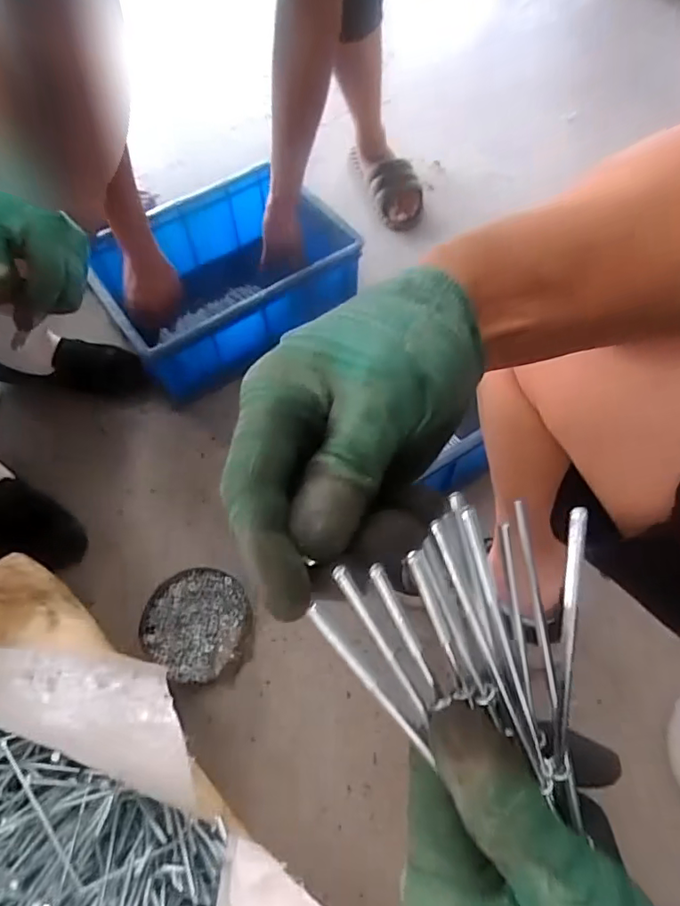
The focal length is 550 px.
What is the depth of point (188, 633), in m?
0.69
